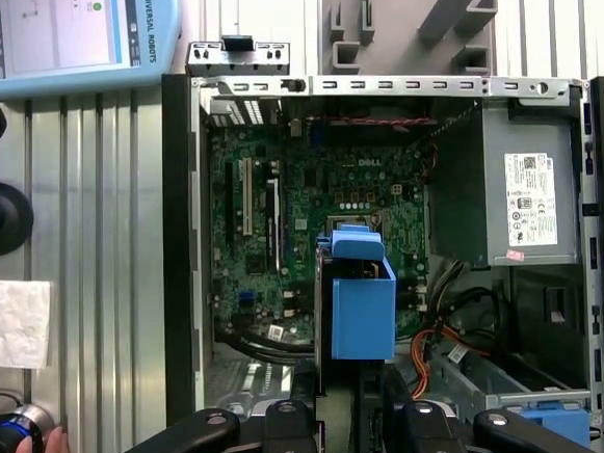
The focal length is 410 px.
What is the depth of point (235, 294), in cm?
45.9
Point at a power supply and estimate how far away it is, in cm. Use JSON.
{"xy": [511, 201], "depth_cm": 34.2}
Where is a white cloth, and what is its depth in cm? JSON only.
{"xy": [19, 325], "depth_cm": 45.5}
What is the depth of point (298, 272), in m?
0.465
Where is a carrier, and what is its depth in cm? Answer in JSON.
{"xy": [361, 303], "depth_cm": 12.5}
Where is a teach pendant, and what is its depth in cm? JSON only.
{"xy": [75, 14], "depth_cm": 44.6}
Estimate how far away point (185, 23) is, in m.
0.485
